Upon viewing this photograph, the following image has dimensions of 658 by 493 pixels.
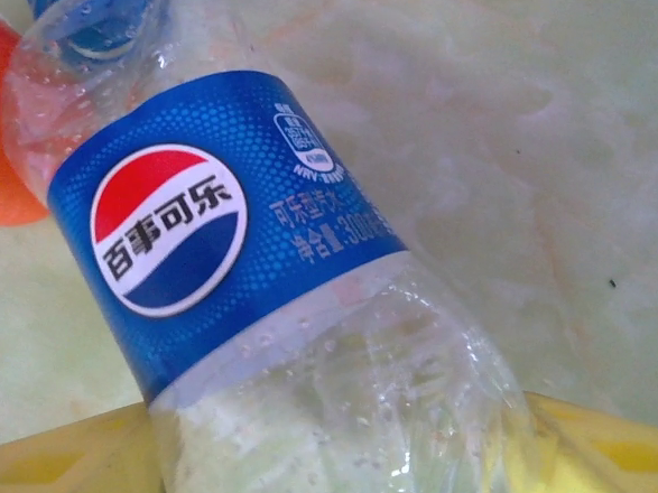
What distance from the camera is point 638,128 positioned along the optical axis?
118mm

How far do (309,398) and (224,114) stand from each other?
0.050 meters

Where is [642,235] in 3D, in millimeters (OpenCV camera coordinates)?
(84, -3, 116)

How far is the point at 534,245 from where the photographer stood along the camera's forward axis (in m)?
0.118

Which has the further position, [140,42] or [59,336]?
[59,336]

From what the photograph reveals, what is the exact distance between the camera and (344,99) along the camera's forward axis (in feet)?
0.412

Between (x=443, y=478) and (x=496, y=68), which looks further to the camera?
(x=496, y=68)

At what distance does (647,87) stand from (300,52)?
0.097 metres

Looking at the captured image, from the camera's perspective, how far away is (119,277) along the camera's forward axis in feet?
0.242

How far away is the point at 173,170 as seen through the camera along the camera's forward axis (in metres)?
0.074

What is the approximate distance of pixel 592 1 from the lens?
122 millimetres

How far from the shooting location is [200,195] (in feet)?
0.237

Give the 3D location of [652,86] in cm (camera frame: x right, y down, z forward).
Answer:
(8.9, -4.4, 11.9)

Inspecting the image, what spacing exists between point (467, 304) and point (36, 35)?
11.7 centimetres

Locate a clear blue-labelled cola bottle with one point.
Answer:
(224, 234)

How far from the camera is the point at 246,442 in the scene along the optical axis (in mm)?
65

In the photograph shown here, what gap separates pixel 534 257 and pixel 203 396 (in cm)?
9.3
